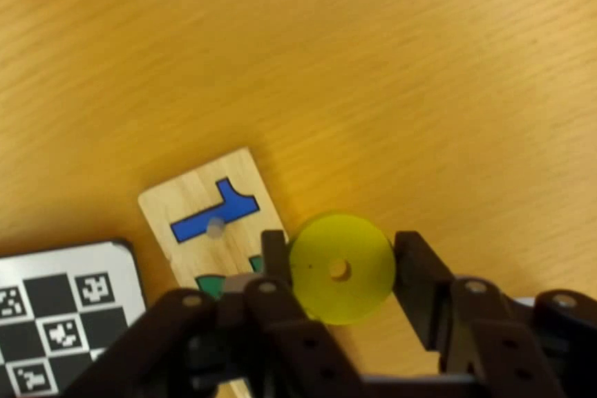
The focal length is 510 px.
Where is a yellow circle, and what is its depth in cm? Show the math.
Pixel: (341, 256)
Endpoints: (336, 214), (350, 322)
Apparent size = √((350 − 336)² + (322 − 214)²) = 109 px
True size ≈ 3.8 cm
Depth = focal length × true size ÷ apparent size = 510 × 3.8 ÷ 109 = 17.8 cm
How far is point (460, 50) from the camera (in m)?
0.22
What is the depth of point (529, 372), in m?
0.09
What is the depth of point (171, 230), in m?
0.22
